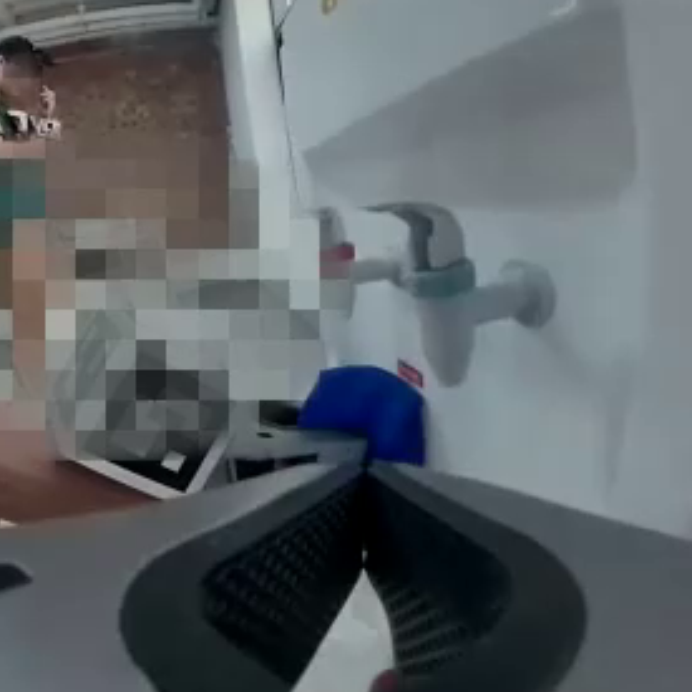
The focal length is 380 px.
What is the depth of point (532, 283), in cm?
14.8
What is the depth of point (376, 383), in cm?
27.2
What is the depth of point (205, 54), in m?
2.940
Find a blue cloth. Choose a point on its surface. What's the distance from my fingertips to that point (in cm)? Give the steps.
Where the fingertips would meet: at (346, 474), depth ≈ 10.7 cm
Blue cloth: at (373, 406), depth ≈ 26.3 cm
Forward = object depth − fingertip depth = 26.3 − 10.7 = 15.6 cm
Right of the fingertips ≈ 0.9 cm
Down from the fingertips ≈ 2.6 cm
Distance = √(forward² + right² + down²) = √(15.6² + 0.9² + 2.6²) = 15.8 cm
